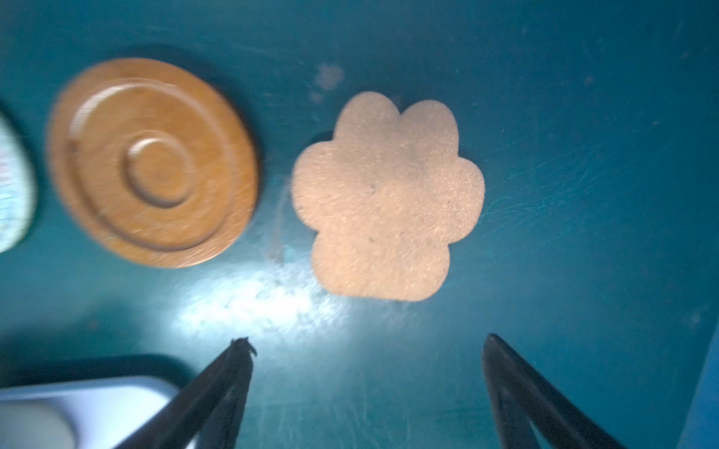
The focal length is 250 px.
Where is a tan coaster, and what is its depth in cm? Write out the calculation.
Position in the image: (388, 194)
Endpoints: (292, 185), (481, 208)
Size in the image = sqrt((481 - 292)^2 + (208 - 185)^2) = 190 px
Physical size: about 11.8 cm
Depth = focal length * physical size / size in the image = 250 * 11.8 / 190 = 15.5 cm
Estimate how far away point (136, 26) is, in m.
0.133
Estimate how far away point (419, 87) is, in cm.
14.9
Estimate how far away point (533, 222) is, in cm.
17.2
